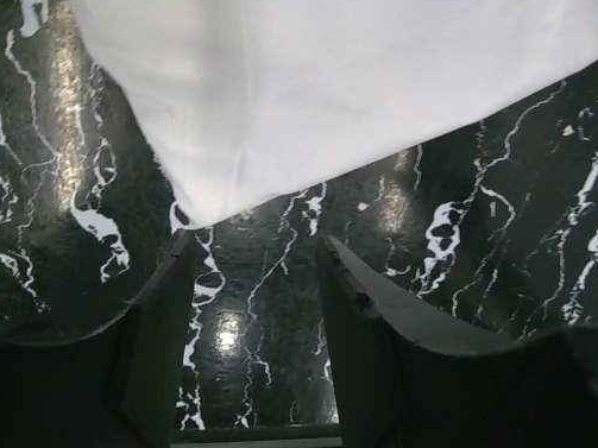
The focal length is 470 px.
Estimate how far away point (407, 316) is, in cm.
8.3
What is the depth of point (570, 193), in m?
0.307
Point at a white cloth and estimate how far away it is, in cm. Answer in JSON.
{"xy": [288, 39], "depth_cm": 20.0}
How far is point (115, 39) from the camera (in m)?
0.191
